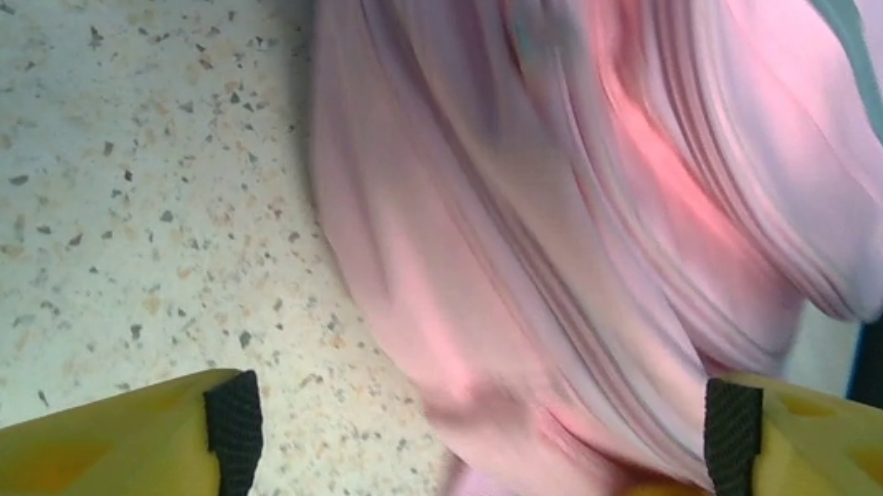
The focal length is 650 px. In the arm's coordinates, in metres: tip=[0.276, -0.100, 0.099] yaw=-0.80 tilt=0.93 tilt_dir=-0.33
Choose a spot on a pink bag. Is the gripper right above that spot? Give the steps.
Pink bag: at (602, 103)
Spot straight below the gripper: (187, 288)
Offset right in the image ~ 0.050 m
Offset up in the image ~ 0.044 m
Image right, in the arm's axes = (cos(yaw), sin(yaw)) = (cos(-0.80), sin(-0.80)) = (0.697, -0.717)
Image up, in the arm's axes = (-sin(yaw), cos(yaw)) = (0.717, 0.697)
Move = offset right * image right + offset up * image up = 0.050 * (0.697, -0.717) + 0.044 * (0.717, 0.697) = (0.066, -0.005) m
Target = tip + move = (0.276, -0.100) + (0.066, -0.005) = (0.342, -0.105) m
Length of the move = sqrt(0.066**2 + (-0.005)**2) = 0.066 m
Lined up (within 0.02 m)? 0.066 >= 0.02, so no
